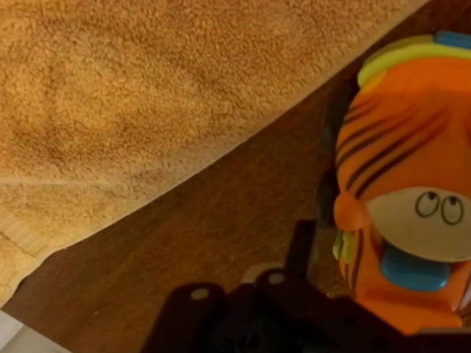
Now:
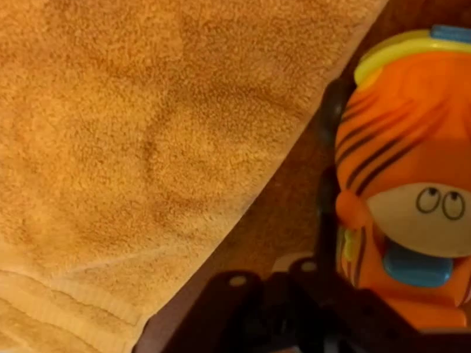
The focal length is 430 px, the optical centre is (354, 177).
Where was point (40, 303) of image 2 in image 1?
out of view
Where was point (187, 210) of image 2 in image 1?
[145, 150]
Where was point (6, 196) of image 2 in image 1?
out of view
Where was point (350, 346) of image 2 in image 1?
on the gripper
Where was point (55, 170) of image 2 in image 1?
out of view
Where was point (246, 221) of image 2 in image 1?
[203, 174]
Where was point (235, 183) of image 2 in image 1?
[208, 133]
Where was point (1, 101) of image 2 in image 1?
out of view
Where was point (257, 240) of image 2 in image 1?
[209, 197]
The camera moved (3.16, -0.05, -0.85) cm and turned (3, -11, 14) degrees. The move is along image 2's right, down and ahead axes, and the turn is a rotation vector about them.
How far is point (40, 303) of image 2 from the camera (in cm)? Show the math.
Match in image 1: out of view, so can't triangulate
Depth: about 30.1 cm
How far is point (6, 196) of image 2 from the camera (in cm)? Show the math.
Match in image 1: out of view, so can't triangulate
Depth: about 25.0 cm
